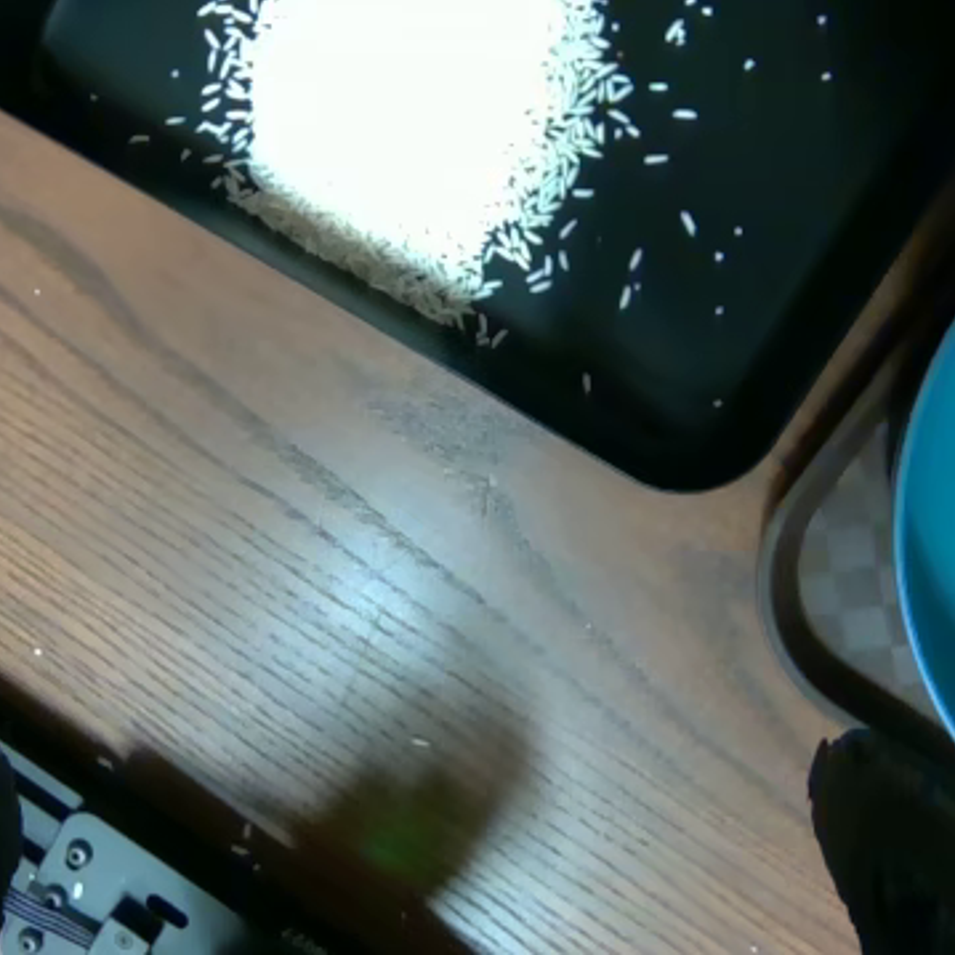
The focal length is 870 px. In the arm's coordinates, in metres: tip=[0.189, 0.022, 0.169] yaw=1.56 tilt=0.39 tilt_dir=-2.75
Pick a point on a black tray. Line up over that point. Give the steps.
Black tray: at (123, 65)
Where the gripper would land: (498, 531)
Error right in the picture ≈ -0.122 m
Error up in the picture ≈ 0.147 m
Picture right, in the arm's axes = (cos(yaw), sin(yaw)) = (cos(1.56), sin(1.56)) = (0.011, 1.000)
Picture up, in the arm's axes = (-sin(yaw), cos(yaw)) = (-1.000, 0.011)
Move = error right × picture right + error up × picture up = -0.122 × (0.011, 1.000) + 0.147 × (-1.000, 0.011) = (-0.148, -0.120) m
Goal = tip + move = (0.189, 0.022) + (-0.148, -0.120) = (0.041, -0.098) m
Distance to move = √((-0.148)² + (-0.120)²) = 0.191 m
Lined up already (within 0.02 m)? 0.191 ≥ 0.02, so no
